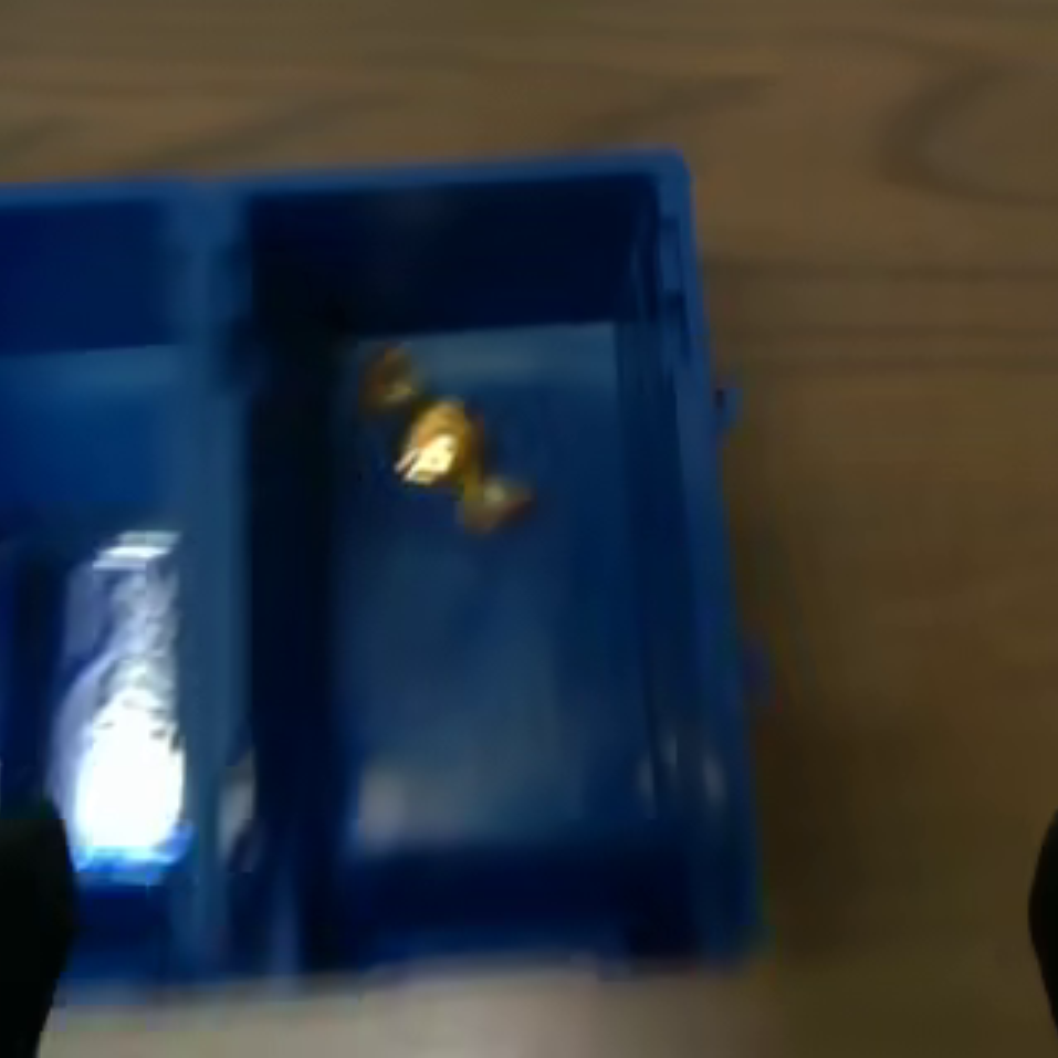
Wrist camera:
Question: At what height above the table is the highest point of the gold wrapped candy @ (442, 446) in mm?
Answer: Its top is 17 millimetres up.

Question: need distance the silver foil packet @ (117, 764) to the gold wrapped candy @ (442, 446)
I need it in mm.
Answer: I'd say 106 millimetres.

